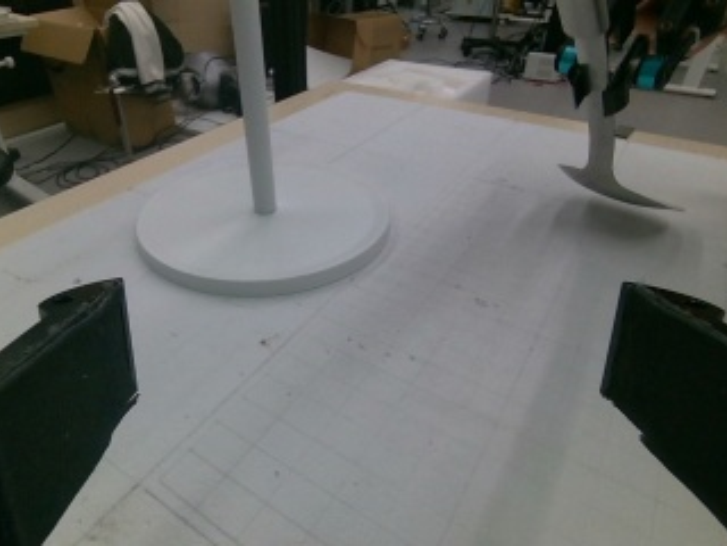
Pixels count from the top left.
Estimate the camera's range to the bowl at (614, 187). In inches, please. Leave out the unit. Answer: 16
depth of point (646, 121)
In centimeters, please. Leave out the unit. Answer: 273
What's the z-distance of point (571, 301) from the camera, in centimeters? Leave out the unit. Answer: 35
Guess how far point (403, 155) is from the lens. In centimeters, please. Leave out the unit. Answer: 54
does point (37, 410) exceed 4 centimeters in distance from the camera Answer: Yes.
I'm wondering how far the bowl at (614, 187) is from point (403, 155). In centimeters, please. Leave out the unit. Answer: 21
